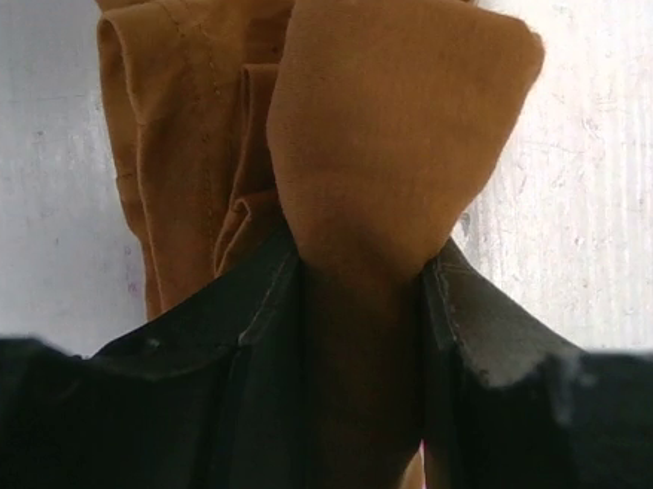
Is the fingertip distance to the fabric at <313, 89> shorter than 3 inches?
Yes
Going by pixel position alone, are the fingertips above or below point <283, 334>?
Above
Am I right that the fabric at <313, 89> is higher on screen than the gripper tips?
Yes
